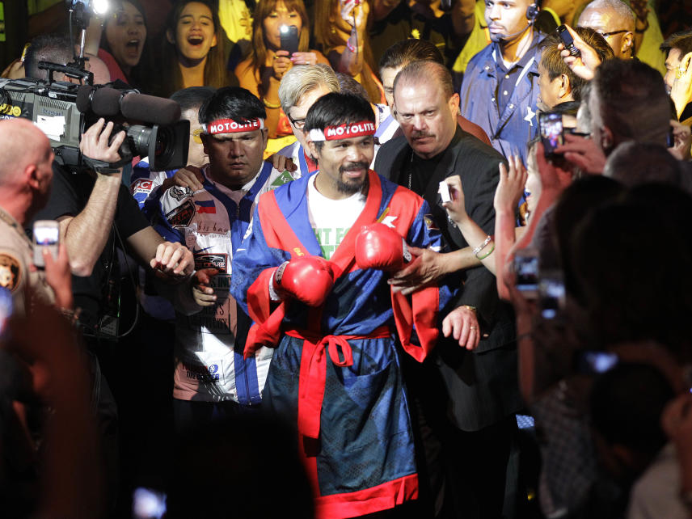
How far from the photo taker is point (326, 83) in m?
7.70

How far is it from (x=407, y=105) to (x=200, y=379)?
4.62 feet

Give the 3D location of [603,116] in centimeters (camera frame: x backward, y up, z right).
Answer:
(-401, 36, 64)

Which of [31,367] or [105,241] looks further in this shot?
[105,241]

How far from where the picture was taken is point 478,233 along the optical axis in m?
5.76

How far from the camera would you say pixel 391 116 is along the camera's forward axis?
9266 millimetres

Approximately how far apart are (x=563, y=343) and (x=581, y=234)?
33cm

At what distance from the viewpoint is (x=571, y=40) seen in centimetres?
704

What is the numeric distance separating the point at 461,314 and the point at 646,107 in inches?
73.8

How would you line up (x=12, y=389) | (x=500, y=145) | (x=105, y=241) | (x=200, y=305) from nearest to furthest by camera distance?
(x=12, y=389), (x=105, y=241), (x=200, y=305), (x=500, y=145)

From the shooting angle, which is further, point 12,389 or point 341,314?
point 341,314

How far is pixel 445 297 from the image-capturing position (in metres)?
5.83

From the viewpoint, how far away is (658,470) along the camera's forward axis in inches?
116

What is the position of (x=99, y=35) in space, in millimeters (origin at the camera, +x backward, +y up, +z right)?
(-11160, 1549, -1706)

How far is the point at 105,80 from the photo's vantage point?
8.76m

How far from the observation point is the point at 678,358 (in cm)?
298

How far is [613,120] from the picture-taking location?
397cm

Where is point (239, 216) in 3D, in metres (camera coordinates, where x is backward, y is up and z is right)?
(-6.68, 0.18, -0.44)

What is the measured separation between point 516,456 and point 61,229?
2.91m

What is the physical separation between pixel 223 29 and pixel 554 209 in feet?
27.7

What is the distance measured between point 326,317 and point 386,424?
0.43 meters

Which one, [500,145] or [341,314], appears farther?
[500,145]

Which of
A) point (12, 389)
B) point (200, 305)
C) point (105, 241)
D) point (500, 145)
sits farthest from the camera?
point (500, 145)
